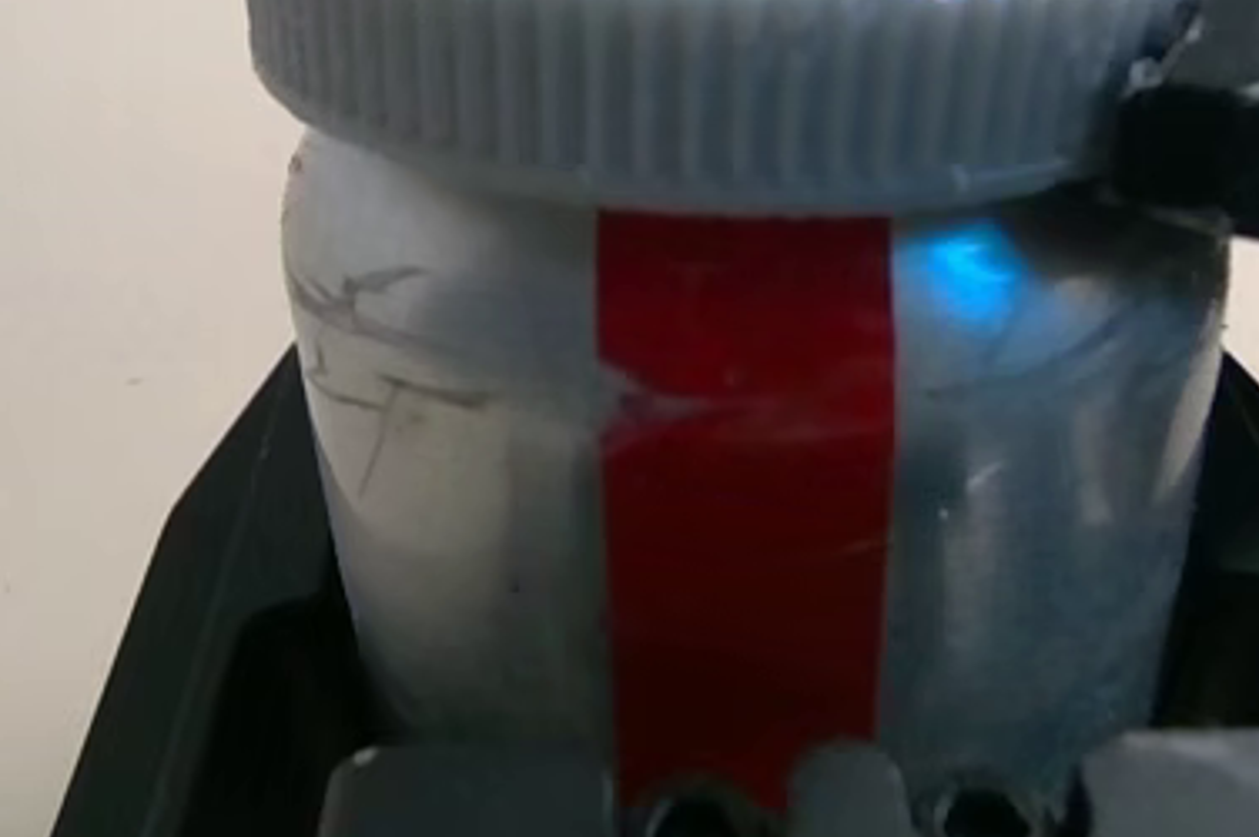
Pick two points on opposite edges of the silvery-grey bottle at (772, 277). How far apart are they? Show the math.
True size ≈ 5.3 cm
Opposite edges: (286, 277), (1223, 277)
Size in the image = 1223 − 286 = 937 px
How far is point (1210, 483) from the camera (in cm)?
8.6
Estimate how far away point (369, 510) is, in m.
0.075
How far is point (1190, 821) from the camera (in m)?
0.061
